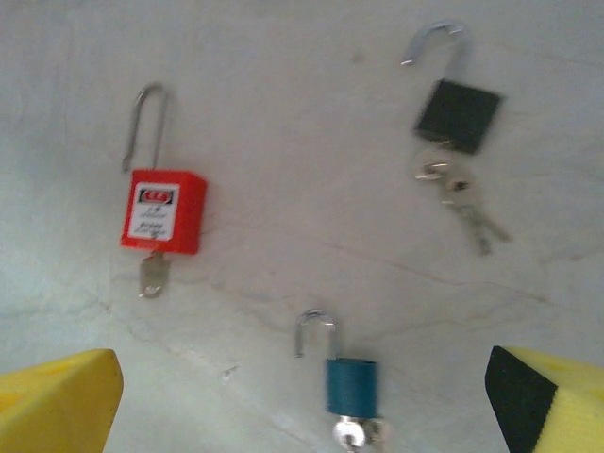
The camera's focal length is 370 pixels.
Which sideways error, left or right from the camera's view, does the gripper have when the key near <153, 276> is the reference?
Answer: Right
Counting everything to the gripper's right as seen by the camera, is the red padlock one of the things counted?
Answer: No
